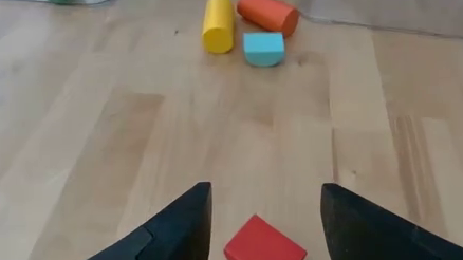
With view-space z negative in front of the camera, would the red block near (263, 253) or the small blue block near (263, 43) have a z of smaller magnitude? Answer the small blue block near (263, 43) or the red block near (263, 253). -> The red block
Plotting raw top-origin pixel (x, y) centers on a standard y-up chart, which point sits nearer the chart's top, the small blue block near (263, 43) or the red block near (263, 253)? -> The red block
